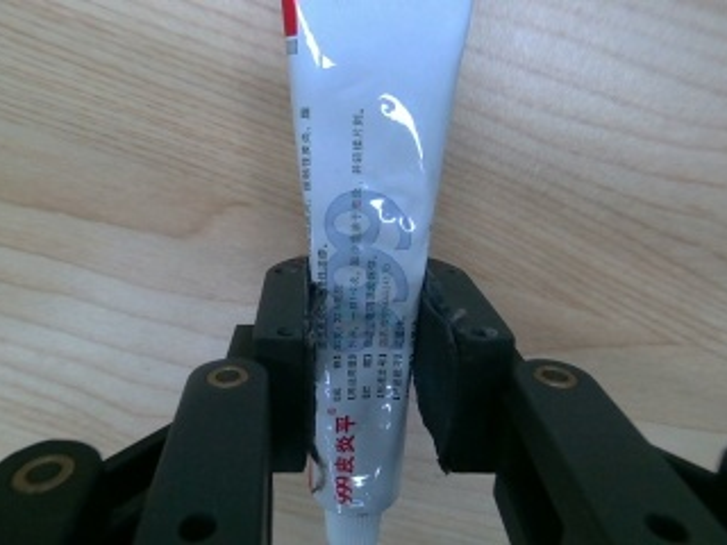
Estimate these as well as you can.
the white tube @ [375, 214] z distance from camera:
7.6 cm.
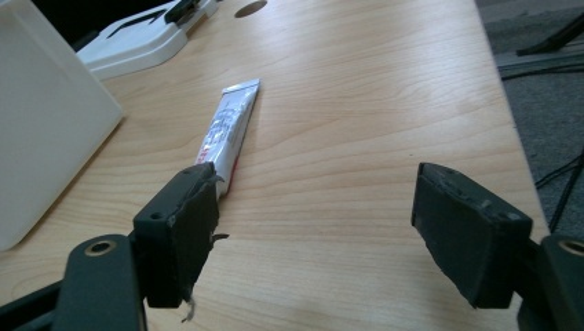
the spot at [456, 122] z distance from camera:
15.2 cm.
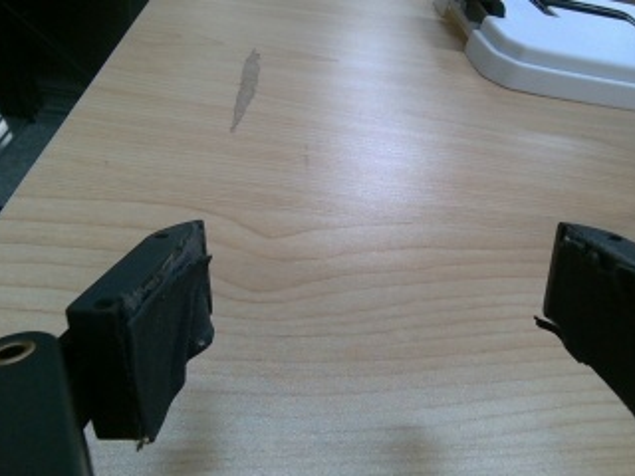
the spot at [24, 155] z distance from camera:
103.6 cm.
